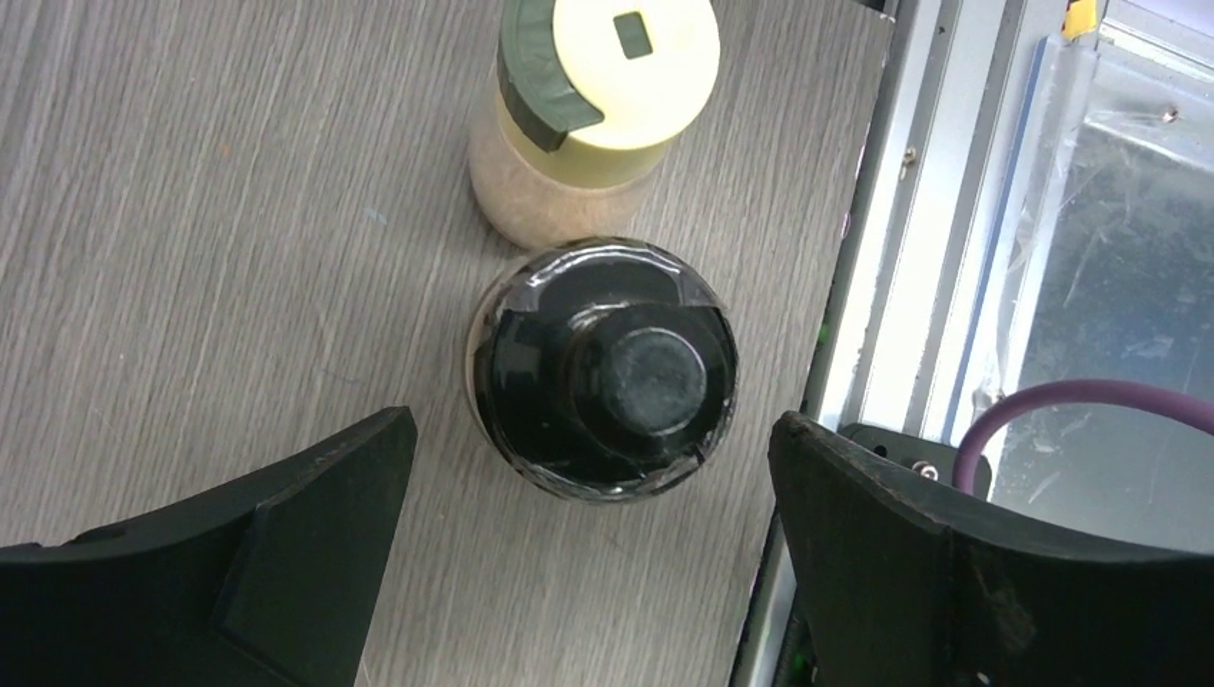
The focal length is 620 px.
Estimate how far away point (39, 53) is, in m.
0.202
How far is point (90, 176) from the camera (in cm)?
20.5
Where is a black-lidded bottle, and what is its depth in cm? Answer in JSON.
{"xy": [600, 364], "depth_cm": 9.7}
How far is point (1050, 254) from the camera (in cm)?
26.9
